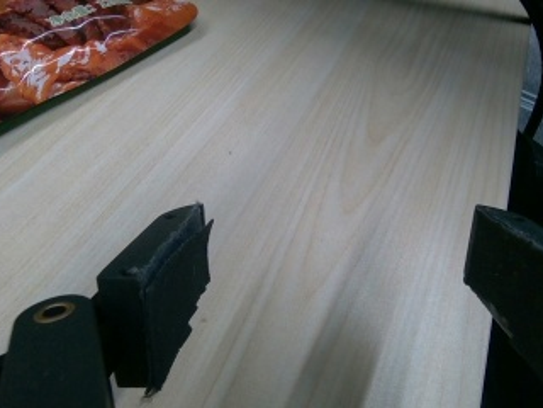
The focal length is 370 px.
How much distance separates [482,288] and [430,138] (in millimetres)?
112

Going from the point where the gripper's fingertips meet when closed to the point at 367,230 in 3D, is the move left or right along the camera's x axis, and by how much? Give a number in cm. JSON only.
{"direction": "right", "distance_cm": 1.9}

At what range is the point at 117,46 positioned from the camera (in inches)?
7.05

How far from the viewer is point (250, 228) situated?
0.144 m

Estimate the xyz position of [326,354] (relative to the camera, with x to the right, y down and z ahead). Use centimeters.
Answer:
(1.9, 5.0, 12.1)

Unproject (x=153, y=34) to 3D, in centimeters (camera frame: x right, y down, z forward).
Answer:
(-5.8, -8.3, 18.6)

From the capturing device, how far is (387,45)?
0.212m

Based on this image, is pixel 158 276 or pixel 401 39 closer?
pixel 158 276

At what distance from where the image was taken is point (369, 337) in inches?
4.93

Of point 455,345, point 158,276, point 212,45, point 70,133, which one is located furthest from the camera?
point 212,45

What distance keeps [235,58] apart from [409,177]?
107mm

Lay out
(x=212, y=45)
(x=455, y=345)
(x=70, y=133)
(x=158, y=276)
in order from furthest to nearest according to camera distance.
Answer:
(x=212, y=45), (x=70, y=133), (x=455, y=345), (x=158, y=276)

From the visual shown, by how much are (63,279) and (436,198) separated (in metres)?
0.149

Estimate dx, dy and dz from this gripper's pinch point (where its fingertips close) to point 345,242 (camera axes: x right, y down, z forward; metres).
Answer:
(0.009, 0.009, 0.033)

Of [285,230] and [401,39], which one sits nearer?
[285,230]

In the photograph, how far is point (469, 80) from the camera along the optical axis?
20.3 centimetres

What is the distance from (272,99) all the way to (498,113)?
124 millimetres

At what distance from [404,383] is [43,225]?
5.40 inches

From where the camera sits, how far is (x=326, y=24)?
216 millimetres

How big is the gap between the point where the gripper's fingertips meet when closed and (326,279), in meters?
0.032

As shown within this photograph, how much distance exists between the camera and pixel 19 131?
158mm

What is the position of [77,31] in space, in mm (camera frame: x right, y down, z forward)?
(-90, -80, 178)

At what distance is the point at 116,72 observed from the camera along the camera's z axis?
18.0 cm

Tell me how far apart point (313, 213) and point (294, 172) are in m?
0.021

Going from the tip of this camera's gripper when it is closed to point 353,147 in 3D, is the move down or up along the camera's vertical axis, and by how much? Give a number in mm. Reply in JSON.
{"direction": "up", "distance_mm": 33}

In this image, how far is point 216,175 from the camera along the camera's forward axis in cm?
15.5
